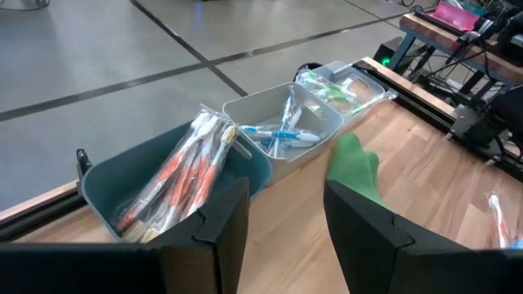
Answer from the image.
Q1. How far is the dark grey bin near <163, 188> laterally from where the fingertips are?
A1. Left 13.7 centimeters.

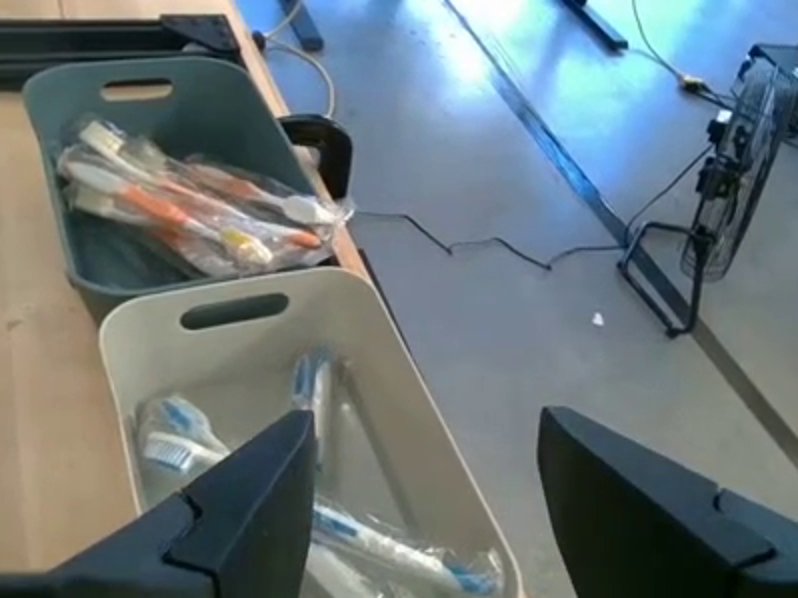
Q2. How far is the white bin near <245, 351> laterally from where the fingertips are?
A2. Left 8.4 centimeters.

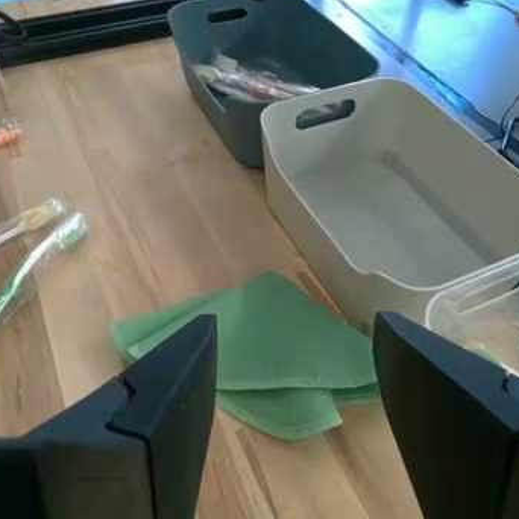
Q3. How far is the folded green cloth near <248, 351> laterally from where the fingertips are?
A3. Left 1.7 centimeters.

